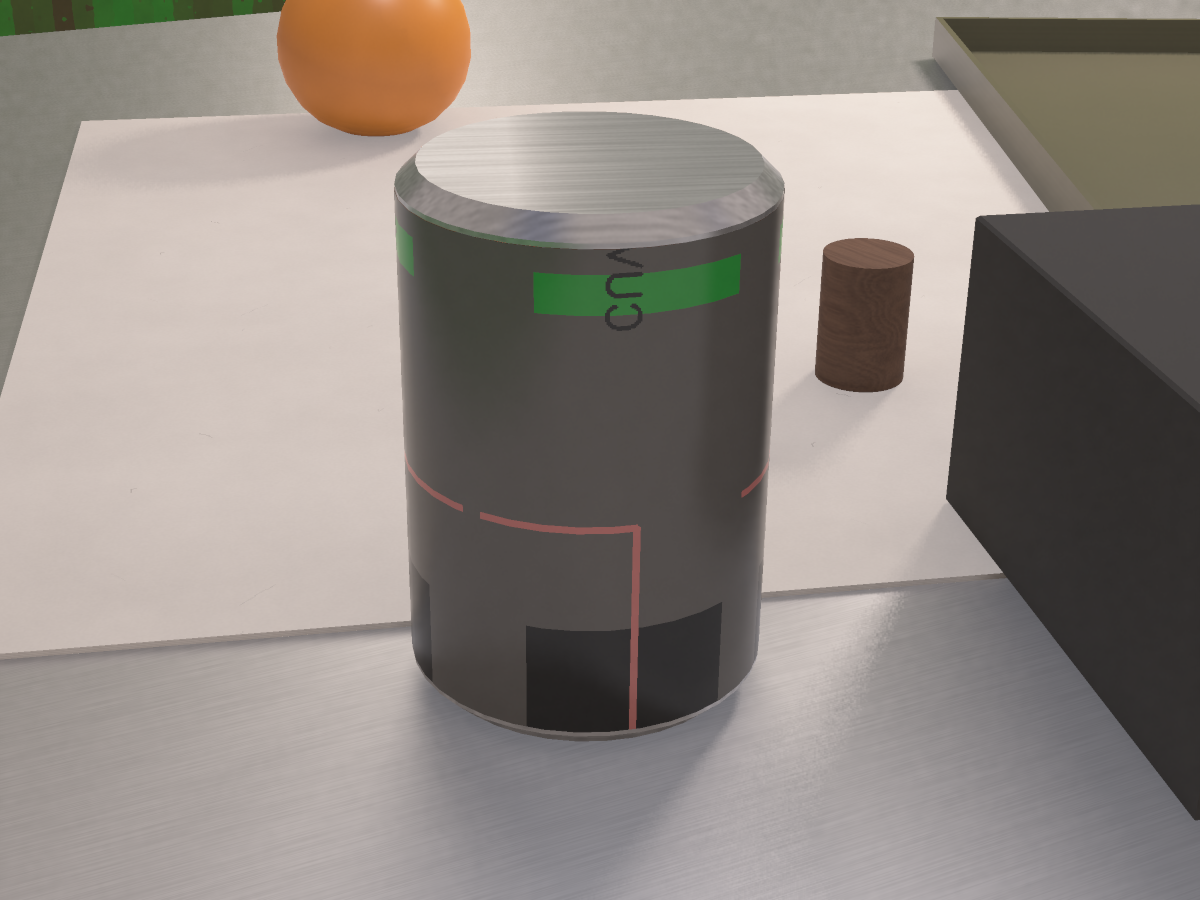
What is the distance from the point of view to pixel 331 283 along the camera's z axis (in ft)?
1.939

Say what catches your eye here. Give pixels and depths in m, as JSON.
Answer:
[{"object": "cylinder", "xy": [863, 314], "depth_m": 0.507}]

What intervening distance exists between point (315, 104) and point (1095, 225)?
1.268 feet

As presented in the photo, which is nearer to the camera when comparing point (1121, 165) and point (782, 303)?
point (782, 303)

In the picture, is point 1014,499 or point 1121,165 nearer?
point 1014,499

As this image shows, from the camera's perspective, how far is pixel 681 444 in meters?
0.333

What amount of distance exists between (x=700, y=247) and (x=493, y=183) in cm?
4.0

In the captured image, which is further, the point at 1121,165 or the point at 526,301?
the point at 1121,165

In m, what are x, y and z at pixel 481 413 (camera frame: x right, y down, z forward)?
(-0.022, -0.007, 0.332)

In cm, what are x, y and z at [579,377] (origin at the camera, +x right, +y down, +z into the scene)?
(-0.4, -1.3, 32.3)

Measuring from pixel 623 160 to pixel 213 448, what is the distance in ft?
0.598

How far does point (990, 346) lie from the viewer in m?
0.421

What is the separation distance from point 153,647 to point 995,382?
0.199 m

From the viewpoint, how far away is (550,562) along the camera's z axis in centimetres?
34.0

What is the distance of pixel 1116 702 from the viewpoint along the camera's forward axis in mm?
369

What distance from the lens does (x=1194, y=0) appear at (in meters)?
1.005

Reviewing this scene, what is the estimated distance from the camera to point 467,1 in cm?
98.3

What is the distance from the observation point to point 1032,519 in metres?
0.404
